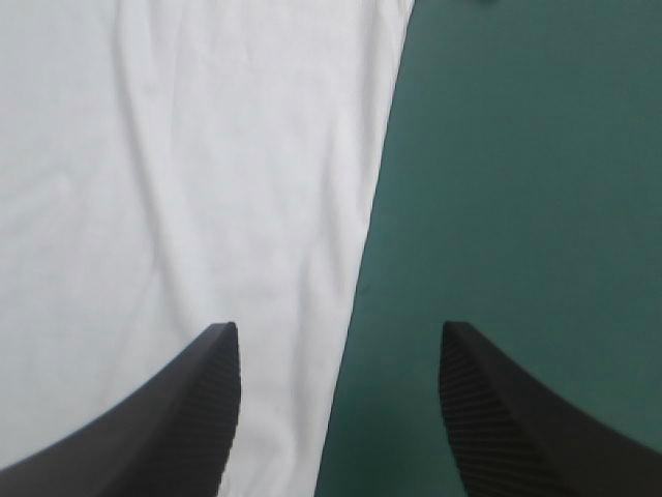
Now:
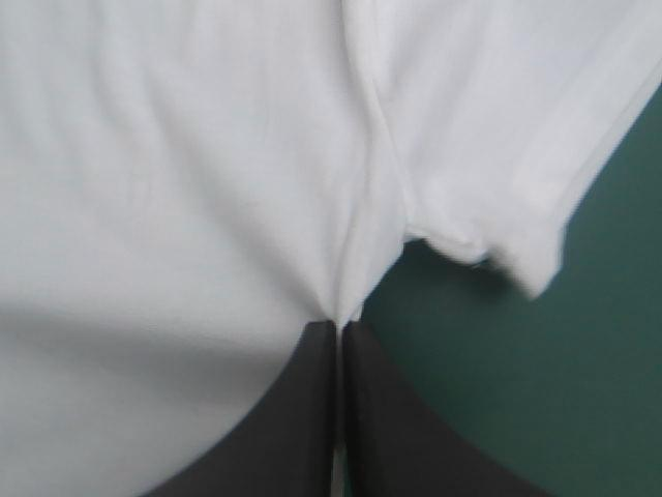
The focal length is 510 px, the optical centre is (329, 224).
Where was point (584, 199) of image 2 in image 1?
out of view
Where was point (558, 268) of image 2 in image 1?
out of view
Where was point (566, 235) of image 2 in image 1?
out of view
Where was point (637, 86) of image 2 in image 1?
out of view
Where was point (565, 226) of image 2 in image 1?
out of view
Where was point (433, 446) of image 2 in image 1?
on the gripper
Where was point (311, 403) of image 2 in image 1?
on the gripper
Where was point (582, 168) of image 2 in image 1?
out of view
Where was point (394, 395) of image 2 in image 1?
on the gripper
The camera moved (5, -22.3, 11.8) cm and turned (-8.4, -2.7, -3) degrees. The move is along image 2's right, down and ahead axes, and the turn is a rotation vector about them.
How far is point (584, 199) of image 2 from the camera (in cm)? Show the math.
In image 1: out of view, so can't triangulate
Depth ≈ 21.1 cm
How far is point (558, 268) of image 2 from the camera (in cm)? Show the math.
In image 1: out of view, so can't triangulate
Depth ≈ 20.4 cm
